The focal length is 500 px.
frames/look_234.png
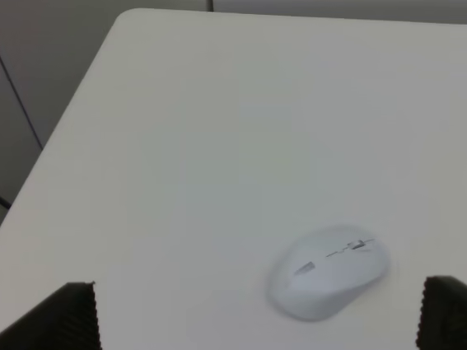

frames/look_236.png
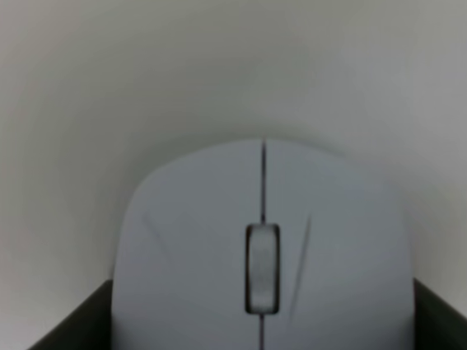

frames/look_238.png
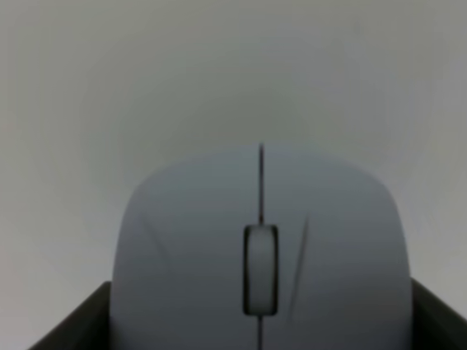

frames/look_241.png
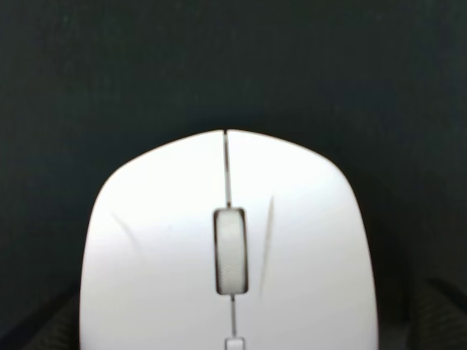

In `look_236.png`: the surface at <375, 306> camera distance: 88 mm.
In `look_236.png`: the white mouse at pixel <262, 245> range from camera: 88 mm.
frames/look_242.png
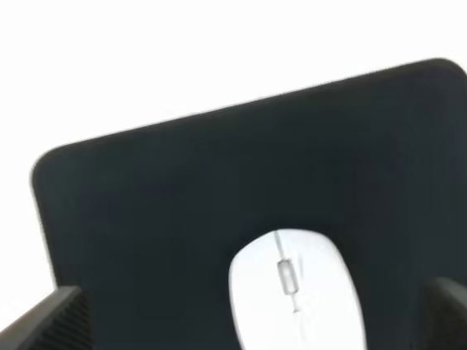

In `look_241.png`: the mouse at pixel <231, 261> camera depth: 92 mm.
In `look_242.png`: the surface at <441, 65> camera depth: 251 mm.
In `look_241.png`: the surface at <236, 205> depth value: 92 mm.
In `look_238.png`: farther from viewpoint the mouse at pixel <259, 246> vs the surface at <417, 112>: The surface at <417, 112>.
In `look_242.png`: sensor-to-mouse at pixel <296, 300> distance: 239 mm.
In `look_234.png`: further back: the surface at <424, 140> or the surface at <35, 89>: The surface at <35, 89>.
